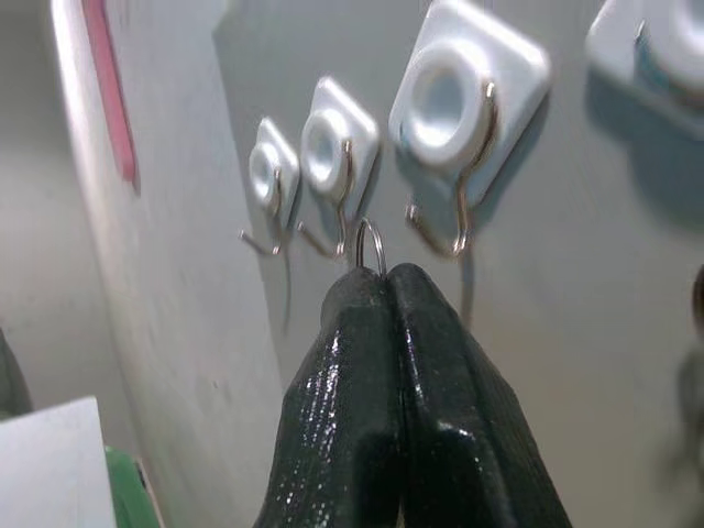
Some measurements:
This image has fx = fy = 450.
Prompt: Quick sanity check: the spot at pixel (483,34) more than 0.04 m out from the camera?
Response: Yep

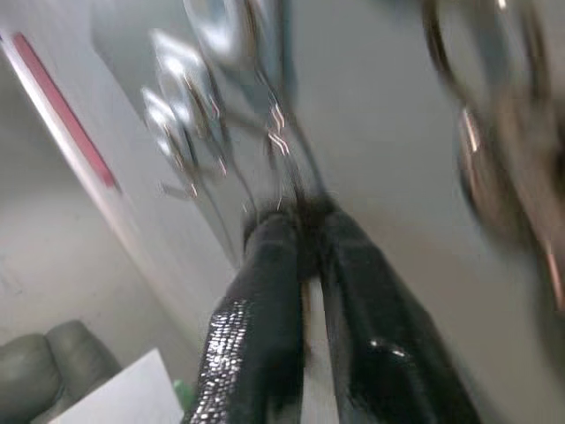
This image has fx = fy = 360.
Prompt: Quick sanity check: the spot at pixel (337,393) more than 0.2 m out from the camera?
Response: Nope

